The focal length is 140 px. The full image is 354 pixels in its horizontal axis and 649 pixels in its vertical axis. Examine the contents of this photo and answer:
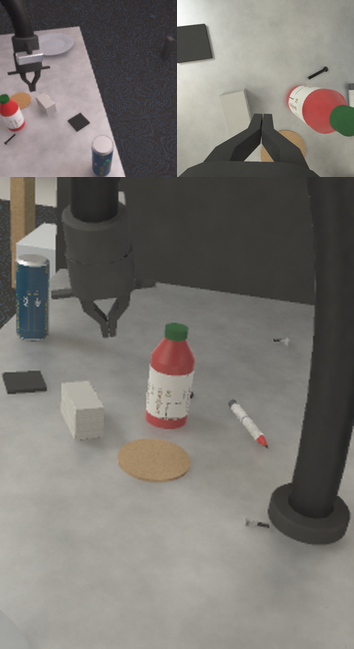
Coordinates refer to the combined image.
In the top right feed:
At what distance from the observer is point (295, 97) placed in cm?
22.4

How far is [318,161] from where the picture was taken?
0.287 m

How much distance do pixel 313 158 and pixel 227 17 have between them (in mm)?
314

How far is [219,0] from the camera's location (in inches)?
9.47

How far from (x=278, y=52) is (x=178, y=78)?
178 millimetres

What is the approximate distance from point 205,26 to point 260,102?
0.159 meters

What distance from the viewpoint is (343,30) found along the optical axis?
0.886 feet

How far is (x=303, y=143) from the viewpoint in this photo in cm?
27.6

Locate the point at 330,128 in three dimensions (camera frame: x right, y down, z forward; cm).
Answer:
(7.4, 4.6, 15.7)

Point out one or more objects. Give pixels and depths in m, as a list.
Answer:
- bolt [318,72]: 0.264 m
- box [235,111]: 0.214 m
- bottle [324,110]: 0.156 m
- marker [352,98]: 0.272 m
- tile [190,43]: 0.235 m

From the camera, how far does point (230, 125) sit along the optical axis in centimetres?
21.5

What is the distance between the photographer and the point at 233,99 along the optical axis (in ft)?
0.695

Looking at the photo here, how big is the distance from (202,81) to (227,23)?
4.19 inches

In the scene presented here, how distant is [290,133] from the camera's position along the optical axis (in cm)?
27.1

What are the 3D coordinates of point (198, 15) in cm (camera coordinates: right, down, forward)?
(-11.0, -12.0, 23.9)
